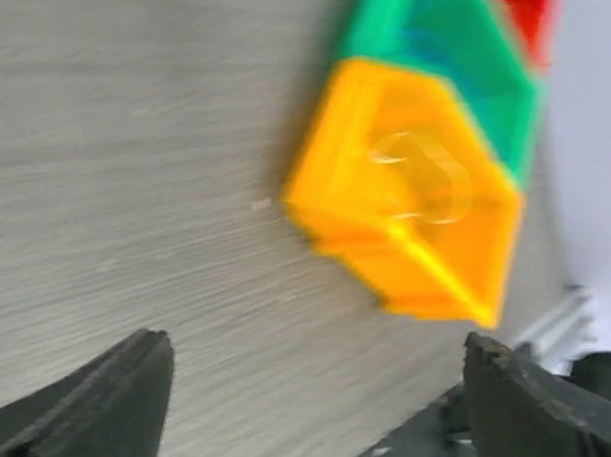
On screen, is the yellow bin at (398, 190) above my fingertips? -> Yes.
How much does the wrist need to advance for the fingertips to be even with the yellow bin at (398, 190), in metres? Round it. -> Close to 0.28 metres.
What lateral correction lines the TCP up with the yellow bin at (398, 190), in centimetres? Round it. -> It's 6 centimetres right.
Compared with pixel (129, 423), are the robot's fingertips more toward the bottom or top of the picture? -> The robot's fingertips are nearer the top of the picture than pixel (129, 423).
